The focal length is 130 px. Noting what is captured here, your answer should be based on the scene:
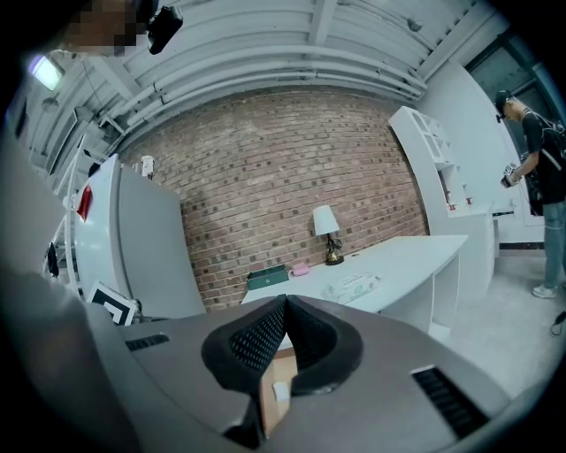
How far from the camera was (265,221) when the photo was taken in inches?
37.69

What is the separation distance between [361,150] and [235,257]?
1441 mm

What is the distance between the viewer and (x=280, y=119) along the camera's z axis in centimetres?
102.9

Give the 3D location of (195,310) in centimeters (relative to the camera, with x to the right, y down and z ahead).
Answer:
(-58.0, 53.6, 68.6)

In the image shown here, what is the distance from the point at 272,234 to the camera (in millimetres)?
954

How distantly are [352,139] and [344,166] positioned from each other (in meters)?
0.352

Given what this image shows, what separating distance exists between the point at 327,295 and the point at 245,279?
0.631 meters

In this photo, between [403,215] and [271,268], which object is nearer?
[271,268]

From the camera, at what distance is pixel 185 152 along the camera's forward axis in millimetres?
943

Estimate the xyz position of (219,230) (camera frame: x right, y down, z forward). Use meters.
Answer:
(-0.478, 0.025, 0.926)

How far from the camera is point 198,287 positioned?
0.875 meters

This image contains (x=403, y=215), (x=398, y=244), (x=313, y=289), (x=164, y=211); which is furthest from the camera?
(x=403, y=215)

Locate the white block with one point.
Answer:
(280, 392)

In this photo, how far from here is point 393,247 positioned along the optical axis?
2.537 ft

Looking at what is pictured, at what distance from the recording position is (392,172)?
3.557 ft

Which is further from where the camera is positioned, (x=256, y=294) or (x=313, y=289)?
(x=256, y=294)

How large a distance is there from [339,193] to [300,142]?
0.538 m

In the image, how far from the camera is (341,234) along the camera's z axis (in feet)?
3.266
